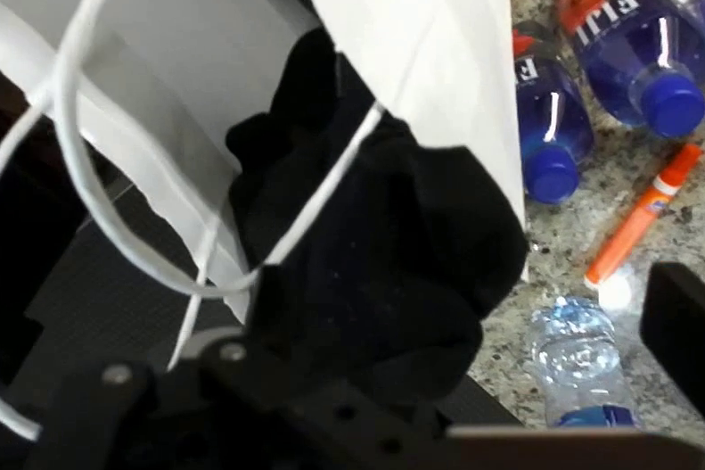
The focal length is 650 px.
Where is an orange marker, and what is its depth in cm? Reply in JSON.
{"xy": [661, 192], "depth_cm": 44.0}
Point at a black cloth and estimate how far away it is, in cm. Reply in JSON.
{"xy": [380, 294], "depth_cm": 20.0}
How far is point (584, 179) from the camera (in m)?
0.46
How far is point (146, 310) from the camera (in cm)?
198.6
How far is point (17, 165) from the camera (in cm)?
156.4
